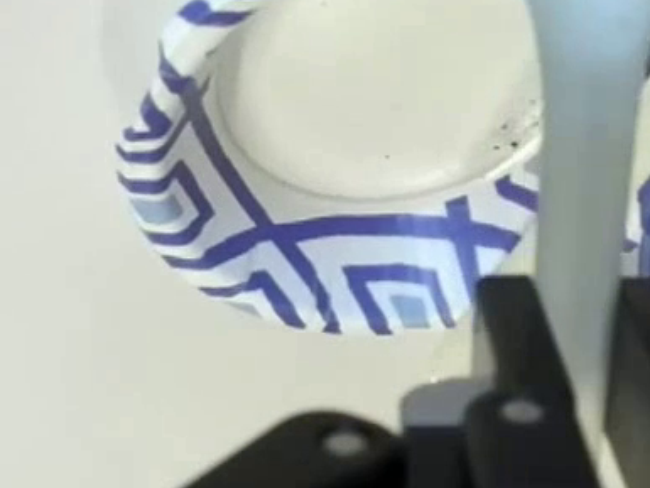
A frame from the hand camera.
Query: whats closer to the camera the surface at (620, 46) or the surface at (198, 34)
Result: the surface at (620, 46)
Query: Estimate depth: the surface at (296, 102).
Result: 13.1 inches
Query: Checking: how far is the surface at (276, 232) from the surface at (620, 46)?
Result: 7.9 inches
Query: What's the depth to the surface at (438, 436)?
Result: 5.2 inches
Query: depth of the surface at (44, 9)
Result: 12.0 inches
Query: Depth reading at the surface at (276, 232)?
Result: 13.8 inches
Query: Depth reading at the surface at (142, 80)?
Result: 12.8 inches
